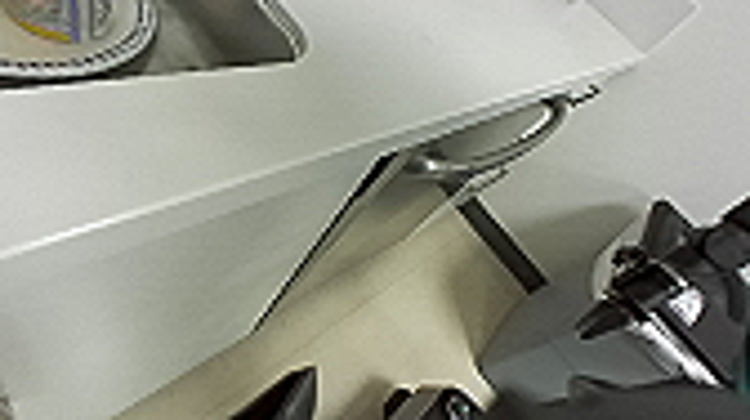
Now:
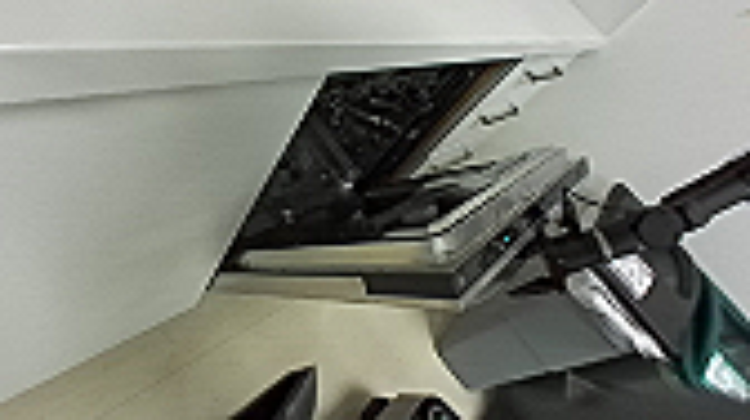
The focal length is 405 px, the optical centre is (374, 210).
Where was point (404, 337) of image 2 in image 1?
[422, 329]
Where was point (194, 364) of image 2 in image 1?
[222, 355]
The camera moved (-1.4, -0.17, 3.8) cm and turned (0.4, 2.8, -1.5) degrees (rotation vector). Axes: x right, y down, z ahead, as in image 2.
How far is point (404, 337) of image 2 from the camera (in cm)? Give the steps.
In image 1: (422, 329)
Lens distortion: small
Corrected for the turn = (422, 329) rotated by (-0.4, -2.8, 1.5) degrees = (399, 333)
Shift in x = 399 - 404 = -5 px, too small to triangulate
Depth ~ 140.1 cm
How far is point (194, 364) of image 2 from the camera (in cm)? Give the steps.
In image 1: (222, 355)
Lens distortion: small
Corrected for the turn = (222, 355) rotated by (-0.4, -2.8, 1.5) degrees = (195, 357)
Shift in y = 357 - 364 = -7 px, too small to triangulate
Depth ~ 101.0 cm
